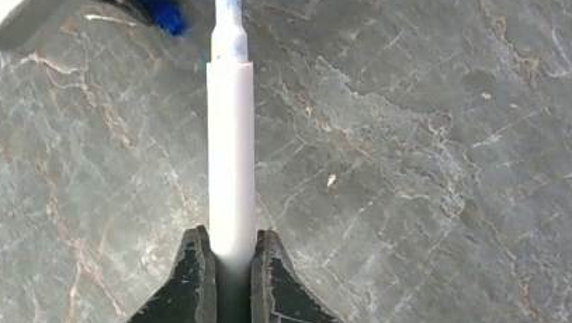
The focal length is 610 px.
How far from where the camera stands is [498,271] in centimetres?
24.5

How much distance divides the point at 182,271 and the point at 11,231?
0.780 ft

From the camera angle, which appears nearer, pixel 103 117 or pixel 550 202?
pixel 550 202

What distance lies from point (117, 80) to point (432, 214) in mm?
174

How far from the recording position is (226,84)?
116 millimetres

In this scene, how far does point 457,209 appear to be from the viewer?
255 millimetres

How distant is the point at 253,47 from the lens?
0.30 metres

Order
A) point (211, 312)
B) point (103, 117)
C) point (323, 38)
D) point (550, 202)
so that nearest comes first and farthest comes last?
point (211, 312) < point (550, 202) < point (323, 38) < point (103, 117)

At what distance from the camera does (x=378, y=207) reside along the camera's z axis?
264mm

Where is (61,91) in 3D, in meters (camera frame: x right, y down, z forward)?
(-0.123, -0.038, 0.325)

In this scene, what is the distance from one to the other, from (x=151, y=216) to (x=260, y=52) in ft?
0.32

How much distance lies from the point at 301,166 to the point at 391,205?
4.4cm

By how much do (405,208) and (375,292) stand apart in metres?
0.04

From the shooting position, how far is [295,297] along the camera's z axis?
102 millimetres

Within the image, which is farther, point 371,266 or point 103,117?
point 103,117

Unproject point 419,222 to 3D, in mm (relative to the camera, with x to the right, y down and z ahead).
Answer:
(56, 26, 258)

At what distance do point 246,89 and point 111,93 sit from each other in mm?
217

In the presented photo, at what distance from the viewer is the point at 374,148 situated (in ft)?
0.89

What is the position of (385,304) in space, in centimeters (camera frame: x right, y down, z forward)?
(4.1, 5.9, 25.3)

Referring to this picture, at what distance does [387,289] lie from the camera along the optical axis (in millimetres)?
254

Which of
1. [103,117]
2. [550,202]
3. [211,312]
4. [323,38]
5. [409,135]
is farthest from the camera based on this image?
[103,117]

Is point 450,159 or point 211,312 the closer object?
point 211,312

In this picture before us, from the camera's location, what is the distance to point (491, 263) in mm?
247
